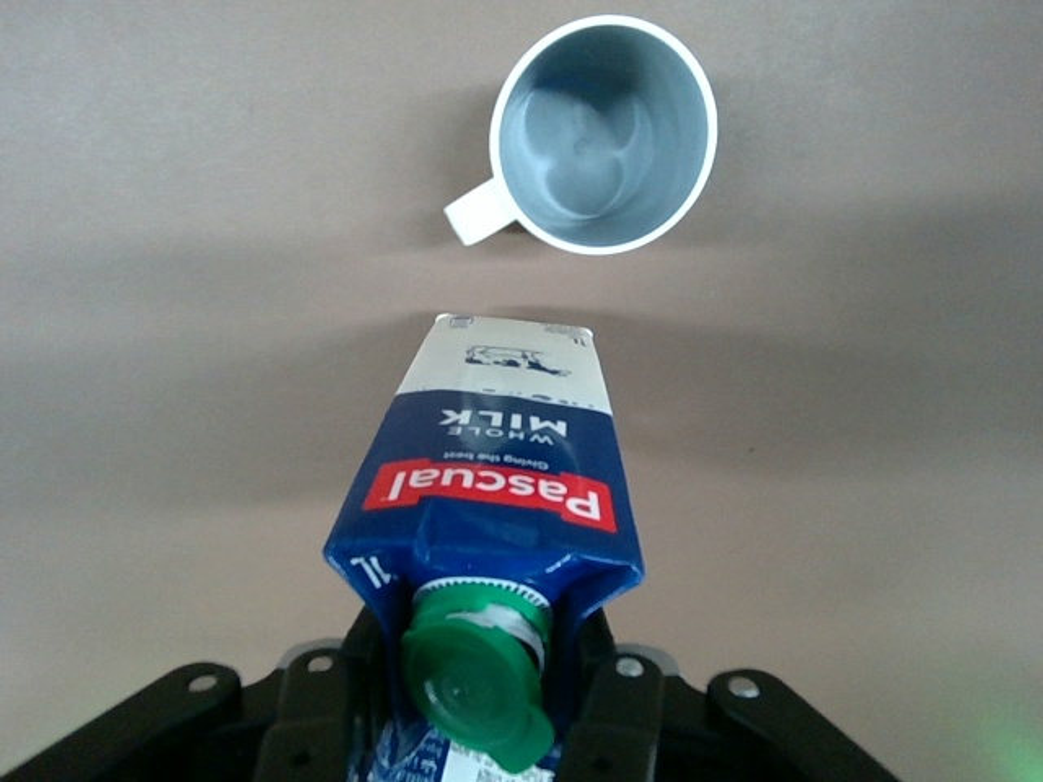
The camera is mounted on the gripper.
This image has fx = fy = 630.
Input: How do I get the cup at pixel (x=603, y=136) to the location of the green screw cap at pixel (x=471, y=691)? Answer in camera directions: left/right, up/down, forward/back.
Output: left 5 cm, down 19 cm, back 19 cm
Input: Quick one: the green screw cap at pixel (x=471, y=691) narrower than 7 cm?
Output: yes
